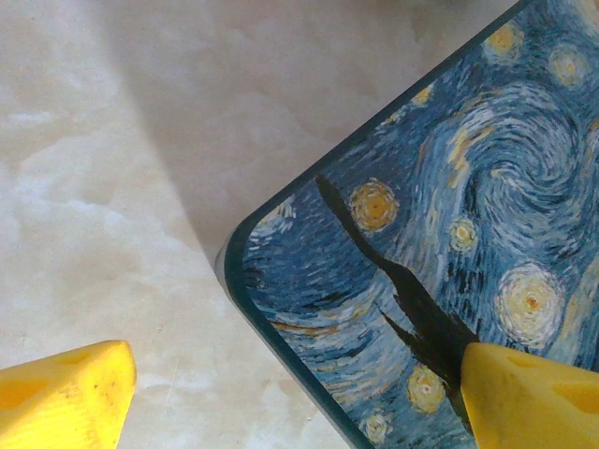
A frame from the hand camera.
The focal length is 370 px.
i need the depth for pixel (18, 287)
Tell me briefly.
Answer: Looks like 133 mm.
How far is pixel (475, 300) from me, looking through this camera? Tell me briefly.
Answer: Looks like 96 mm.
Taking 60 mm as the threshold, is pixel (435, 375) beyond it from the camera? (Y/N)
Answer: Y.
